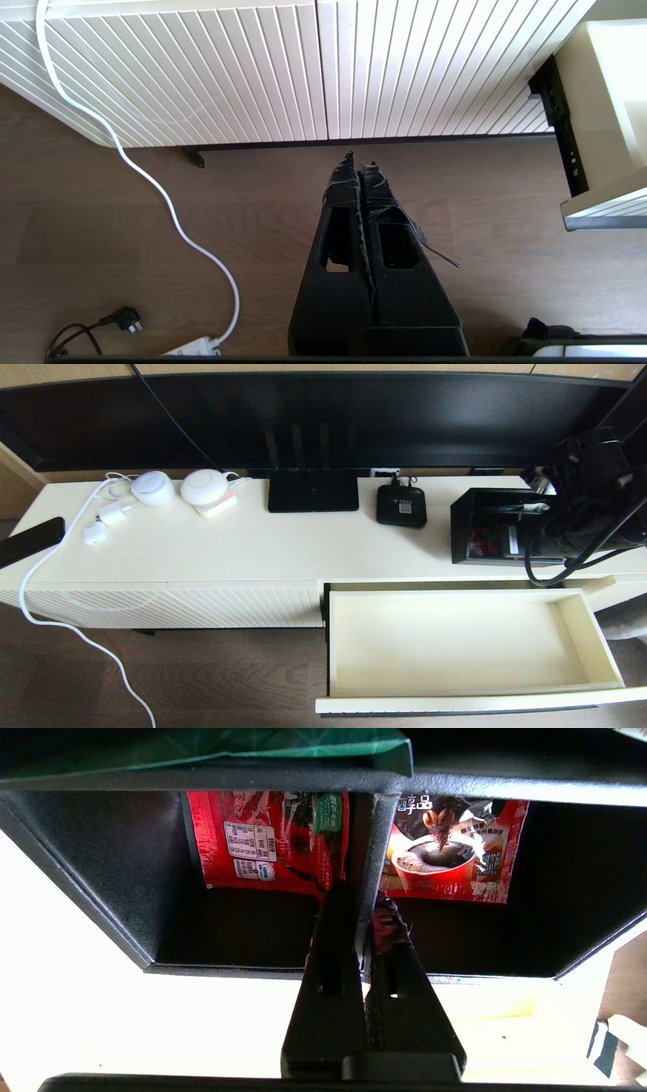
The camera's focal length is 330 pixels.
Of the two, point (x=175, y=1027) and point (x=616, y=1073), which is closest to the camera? point (x=175, y=1027)
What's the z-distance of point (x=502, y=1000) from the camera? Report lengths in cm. 36.0 centimetres
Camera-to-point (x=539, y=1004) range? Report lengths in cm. 35.9 centimetres
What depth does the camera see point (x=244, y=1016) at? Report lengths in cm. 35.4 centimetres
